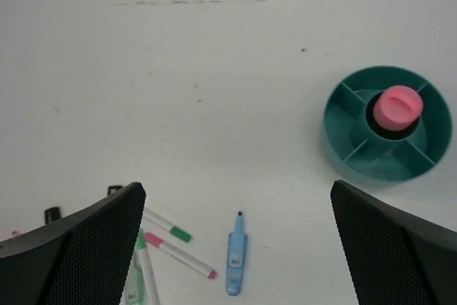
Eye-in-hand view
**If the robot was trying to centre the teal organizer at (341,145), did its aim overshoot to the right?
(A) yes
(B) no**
(B)

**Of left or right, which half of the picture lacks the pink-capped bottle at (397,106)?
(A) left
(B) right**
(A)

